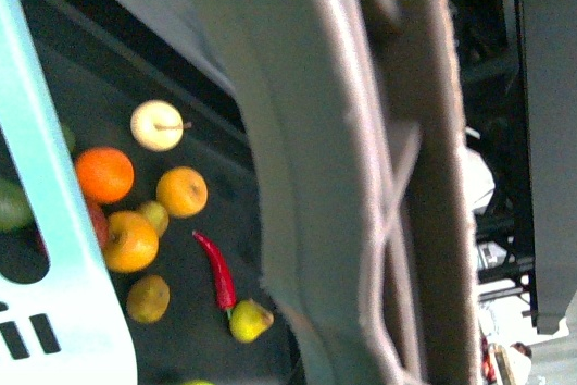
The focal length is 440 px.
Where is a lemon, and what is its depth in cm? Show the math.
Position in the image: (151, 216)
Edges: (144, 202), (167, 229)
Size in the image = √((167 − 144)² + (229 − 202)²) = 35 px
Actual size ≈ 4.8 cm
Depth = focal length × actual size / size in the image = 440 × 4.8 / 35 = 60.3 cm
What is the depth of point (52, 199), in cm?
18.5
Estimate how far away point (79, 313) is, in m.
0.203
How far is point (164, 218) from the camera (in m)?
0.616
